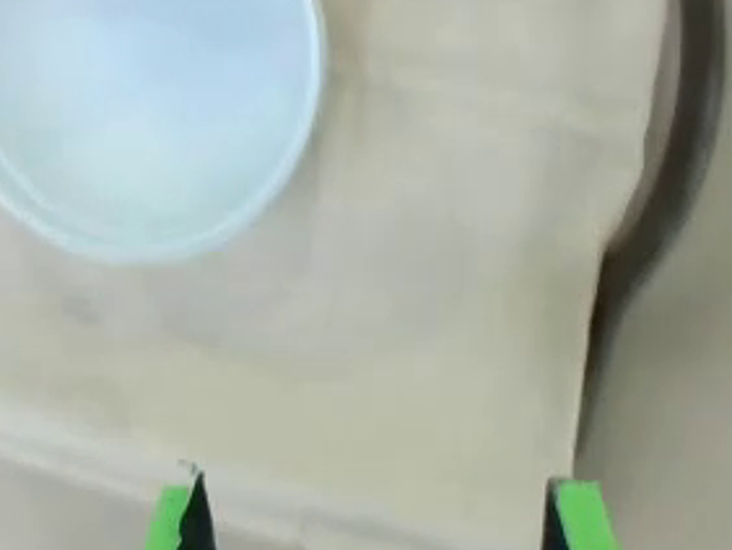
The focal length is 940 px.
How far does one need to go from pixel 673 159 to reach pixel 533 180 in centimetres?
4.8

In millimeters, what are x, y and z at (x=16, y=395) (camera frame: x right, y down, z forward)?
(-127, 44, 327)

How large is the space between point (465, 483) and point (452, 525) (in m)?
0.01

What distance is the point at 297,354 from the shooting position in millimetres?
316

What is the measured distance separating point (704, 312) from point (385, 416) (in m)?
0.11

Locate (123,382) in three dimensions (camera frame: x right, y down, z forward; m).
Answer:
(-0.086, 0.038, 0.326)

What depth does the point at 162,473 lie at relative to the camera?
35.4cm

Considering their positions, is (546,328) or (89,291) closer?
(546,328)

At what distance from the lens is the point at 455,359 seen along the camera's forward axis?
304 millimetres

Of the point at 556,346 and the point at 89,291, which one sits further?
the point at 89,291

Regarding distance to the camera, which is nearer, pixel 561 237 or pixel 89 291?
pixel 561 237

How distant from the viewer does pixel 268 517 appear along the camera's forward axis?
13.74 inches

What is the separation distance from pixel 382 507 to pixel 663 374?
10.2cm

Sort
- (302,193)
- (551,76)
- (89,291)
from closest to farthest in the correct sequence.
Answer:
(551,76), (302,193), (89,291)

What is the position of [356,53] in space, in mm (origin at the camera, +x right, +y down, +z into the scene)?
(-3, -66, 275)

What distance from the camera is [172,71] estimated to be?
0.926 feet

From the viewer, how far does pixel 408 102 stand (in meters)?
0.28

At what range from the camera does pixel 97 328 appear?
330 millimetres

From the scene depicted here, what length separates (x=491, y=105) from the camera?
27.2cm

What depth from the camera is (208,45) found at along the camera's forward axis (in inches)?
11.01

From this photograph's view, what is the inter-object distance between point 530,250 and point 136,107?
0.13 m

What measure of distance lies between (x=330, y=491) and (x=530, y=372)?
0.08m

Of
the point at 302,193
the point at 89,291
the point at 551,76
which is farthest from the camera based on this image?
the point at 89,291
